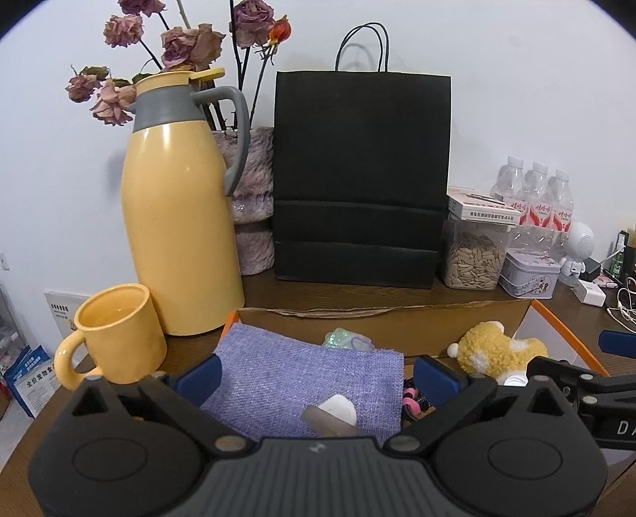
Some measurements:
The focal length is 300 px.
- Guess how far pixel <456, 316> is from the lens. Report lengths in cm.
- About 27.8cm.
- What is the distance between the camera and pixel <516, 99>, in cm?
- Roughly 38.1cm.
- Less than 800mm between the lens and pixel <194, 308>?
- Yes.
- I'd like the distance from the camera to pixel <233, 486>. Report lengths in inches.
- The camera is 1.8in from pixel <233, 486>.
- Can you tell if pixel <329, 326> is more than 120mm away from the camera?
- Yes.
